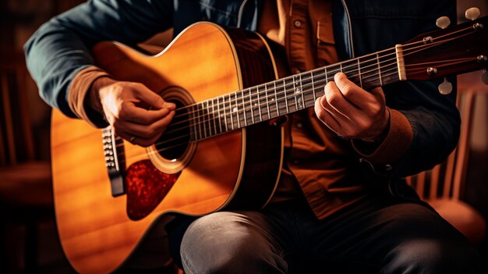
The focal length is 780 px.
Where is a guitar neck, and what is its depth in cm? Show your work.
Pixel: (286, 94)
Edge pixels: (189, 124), (400, 58)
Span in the image = √((400 - 189)² + (124 - 58)²) = 221 px
Physical span ≈ 39.4 cm
Distance = focal length · physical span / span in the image = 780 · 39.4 / 221 = 139.1 cm
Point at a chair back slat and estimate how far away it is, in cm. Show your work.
Pixel: (463, 144)
Edge pixels: (456, 199), (469, 92)
Span in the image = √((469 - 456)² + (199 - 92)²) = 108 px
Physical span ≈ 29.8 cm
Distance = focal length · physical span / span in the image = 780 · 29.8 / 108 = 215.2 cm
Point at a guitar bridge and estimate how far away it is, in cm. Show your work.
Pixel: (114, 161)
Edge pixels: (108, 126), (118, 195)
Span in the image = √((118 - 108)² + (195 - 126)²) = 70 px
Physical span ≈ 14.9 cm
Distance = focal length · physical span / span in the image = 780 · 14.9 / 70 = 166.0 cm
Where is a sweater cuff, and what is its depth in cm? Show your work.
Pixel: (82, 94)
Edge pixels: (83, 69), (90, 124)
Span in the image = √((90 - 83)² + (124 - 69)²) = 55 px
Physical span ≈ 11.7 cm
Distance = focal length · physical span / span in the image = 780 · 11.7 / 55 = 165.9 cm
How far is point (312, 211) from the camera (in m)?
1.483
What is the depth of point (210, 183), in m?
1.474
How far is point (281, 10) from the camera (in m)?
1.542
